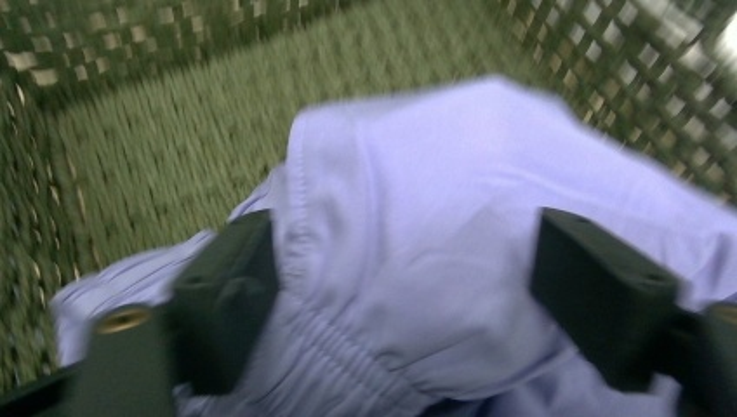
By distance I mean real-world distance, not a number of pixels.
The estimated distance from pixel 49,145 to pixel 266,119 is 10.3 cm.
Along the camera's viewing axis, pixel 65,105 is 19.0 cm out.
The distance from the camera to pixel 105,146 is 18.4 cm.
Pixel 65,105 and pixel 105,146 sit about 3.4 cm from each other.
